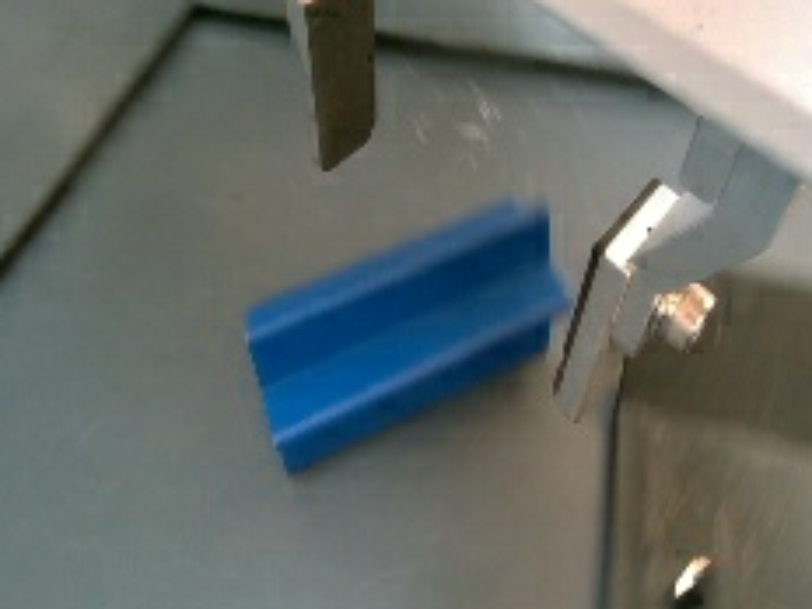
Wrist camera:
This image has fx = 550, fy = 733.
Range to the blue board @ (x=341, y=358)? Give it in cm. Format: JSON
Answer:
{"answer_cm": 17.0}
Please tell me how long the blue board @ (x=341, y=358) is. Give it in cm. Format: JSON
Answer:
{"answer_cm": 9.8}
